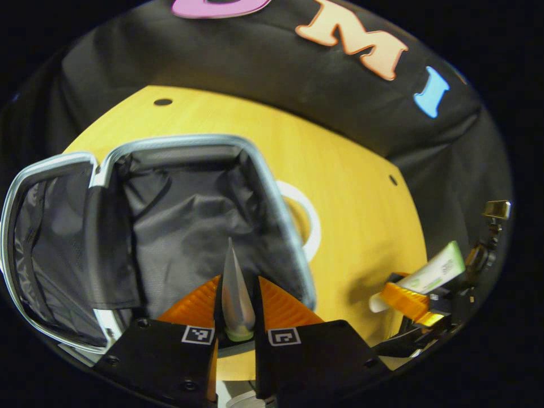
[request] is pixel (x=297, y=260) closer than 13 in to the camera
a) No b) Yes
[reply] b
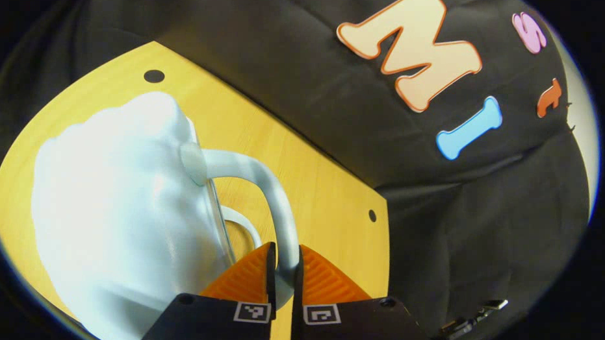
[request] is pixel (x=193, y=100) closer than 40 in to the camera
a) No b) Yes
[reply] b
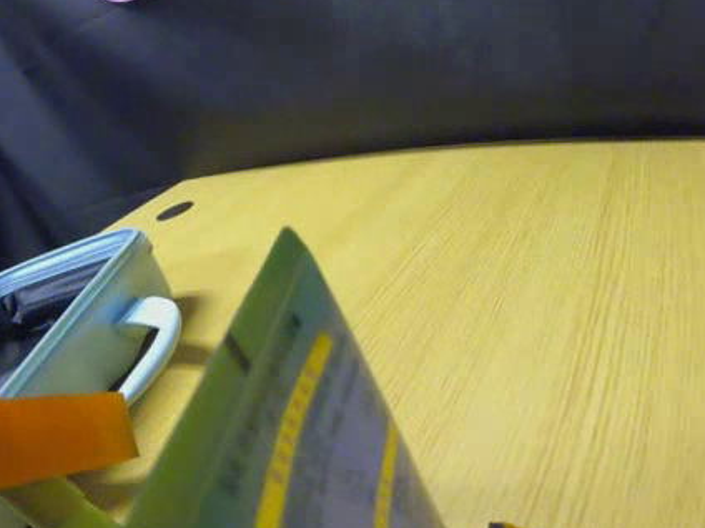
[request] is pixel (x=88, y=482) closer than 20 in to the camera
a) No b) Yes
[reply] b
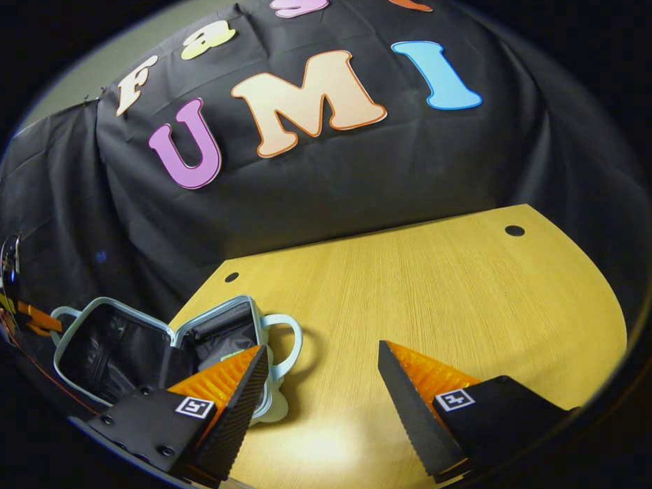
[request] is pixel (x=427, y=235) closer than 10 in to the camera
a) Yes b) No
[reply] b
